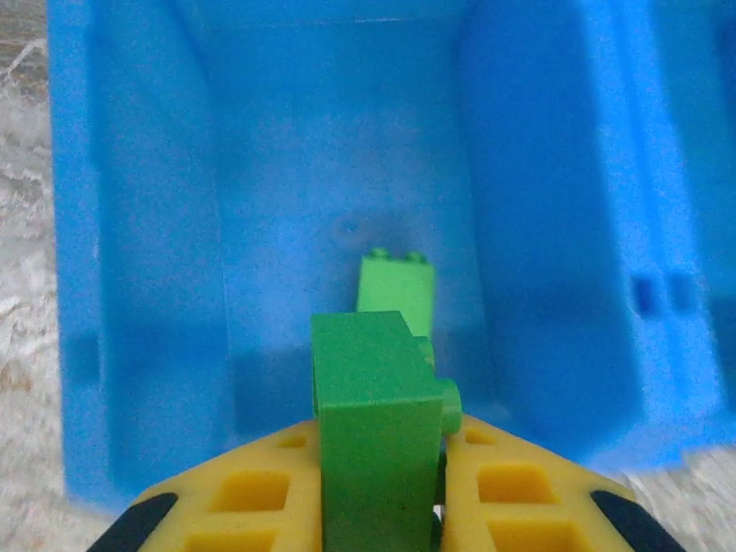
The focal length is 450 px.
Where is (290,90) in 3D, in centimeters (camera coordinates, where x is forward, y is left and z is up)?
(22.9, 4.2, 9.5)

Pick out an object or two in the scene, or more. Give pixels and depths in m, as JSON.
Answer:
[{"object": "lighter green brick", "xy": [397, 288], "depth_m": 0.190}, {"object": "dark green studded plastic brick", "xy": [374, 391], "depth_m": 0.069}]

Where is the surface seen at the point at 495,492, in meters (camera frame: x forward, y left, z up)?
(0.062, -0.017, -0.030)

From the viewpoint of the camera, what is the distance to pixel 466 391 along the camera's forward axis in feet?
0.720

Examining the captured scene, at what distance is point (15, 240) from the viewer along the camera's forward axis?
214 millimetres

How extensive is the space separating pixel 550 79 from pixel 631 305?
7.6 cm

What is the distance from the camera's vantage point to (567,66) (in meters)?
0.133

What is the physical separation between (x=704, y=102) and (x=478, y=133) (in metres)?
0.140

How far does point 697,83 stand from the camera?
0.809 ft

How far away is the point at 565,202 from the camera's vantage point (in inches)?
5.59

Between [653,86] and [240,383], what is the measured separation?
196 millimetres

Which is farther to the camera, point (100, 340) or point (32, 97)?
point (32, 97)

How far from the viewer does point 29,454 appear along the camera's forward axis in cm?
20.5

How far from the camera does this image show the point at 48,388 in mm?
208

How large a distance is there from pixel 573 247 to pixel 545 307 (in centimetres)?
3.0

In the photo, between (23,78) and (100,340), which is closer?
(100,340)

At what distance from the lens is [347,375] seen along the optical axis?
7.3cm

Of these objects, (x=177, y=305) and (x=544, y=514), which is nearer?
(x=544, y=514)
